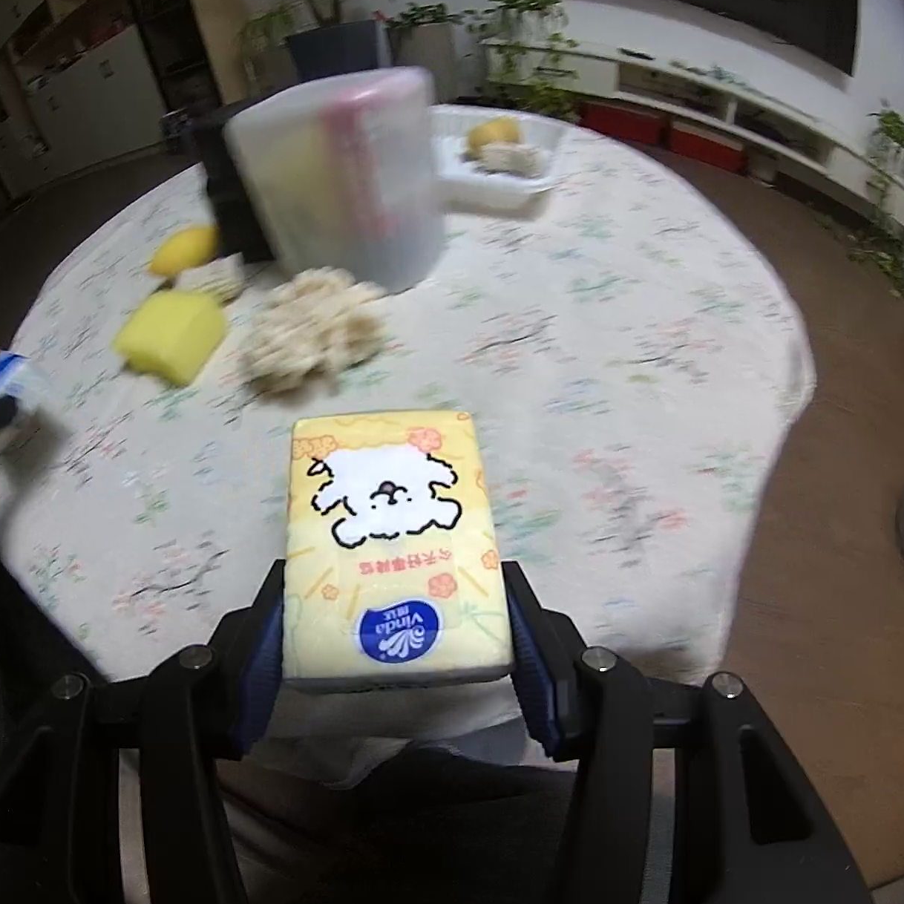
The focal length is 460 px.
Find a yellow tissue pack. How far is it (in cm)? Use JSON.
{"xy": [395, 585], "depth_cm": 9.6}
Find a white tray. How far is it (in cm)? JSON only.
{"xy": [465, 184], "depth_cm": 28.0}
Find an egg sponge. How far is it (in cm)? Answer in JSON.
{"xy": [189, 248], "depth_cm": 27.8}
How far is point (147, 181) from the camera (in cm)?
185.6
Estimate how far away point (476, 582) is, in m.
0.097
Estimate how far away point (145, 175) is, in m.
1.937
